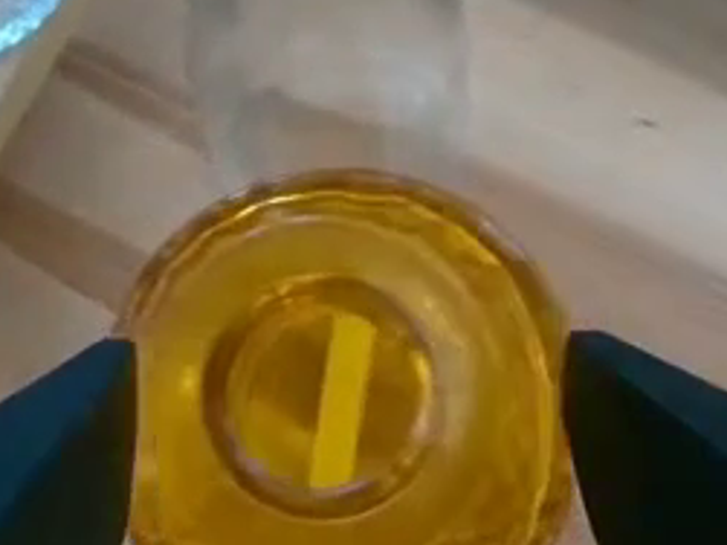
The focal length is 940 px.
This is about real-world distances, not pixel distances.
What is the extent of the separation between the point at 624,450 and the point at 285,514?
39 mm

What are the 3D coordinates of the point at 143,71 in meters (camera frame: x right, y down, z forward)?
(-0.057, -0.052, 0.234)

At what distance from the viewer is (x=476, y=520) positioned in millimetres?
110

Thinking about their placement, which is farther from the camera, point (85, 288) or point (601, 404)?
point (85, 288)

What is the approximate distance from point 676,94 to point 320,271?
148 mm

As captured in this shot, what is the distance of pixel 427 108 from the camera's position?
22.9cm

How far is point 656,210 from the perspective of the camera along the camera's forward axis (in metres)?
0.225

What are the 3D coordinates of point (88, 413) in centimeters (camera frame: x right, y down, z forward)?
(-2.5, 1.3, 8.2)

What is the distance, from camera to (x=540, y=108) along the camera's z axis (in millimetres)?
230

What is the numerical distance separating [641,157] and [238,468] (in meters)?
0.151

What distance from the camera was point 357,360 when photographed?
11.1cm

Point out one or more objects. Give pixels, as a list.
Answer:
- clear smooth vase [317,13]

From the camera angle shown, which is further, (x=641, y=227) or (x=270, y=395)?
(x=641, y=227)

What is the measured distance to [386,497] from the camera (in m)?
0.109

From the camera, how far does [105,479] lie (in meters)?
0.089

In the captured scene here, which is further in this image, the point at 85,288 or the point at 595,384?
the point at 85,288

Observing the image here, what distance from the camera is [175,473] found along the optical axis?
0.108 metres

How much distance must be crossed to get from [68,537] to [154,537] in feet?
0.104
